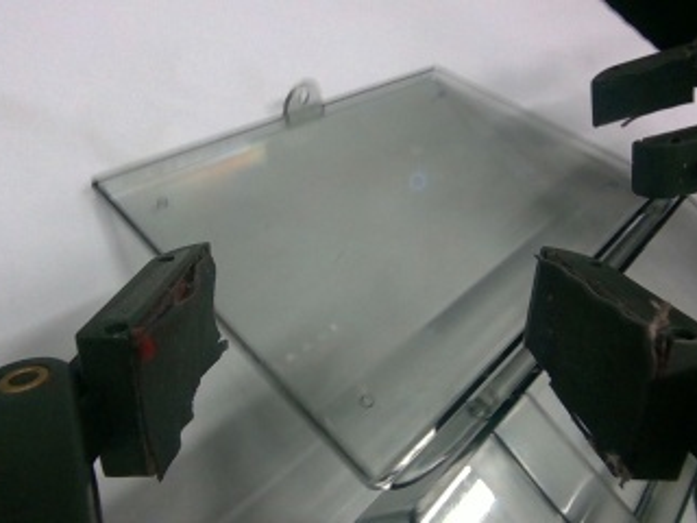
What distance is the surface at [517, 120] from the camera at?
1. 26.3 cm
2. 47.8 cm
1. 26.3 cm
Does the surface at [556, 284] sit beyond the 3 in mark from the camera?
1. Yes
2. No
1. Yes
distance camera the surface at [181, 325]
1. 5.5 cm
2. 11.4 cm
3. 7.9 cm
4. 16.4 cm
3. 7.9 cm
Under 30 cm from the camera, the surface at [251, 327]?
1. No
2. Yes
2. Yes
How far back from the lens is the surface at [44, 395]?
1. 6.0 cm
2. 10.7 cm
1. 6.0 cm
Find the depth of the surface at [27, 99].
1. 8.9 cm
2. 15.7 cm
2. 15.7 cm
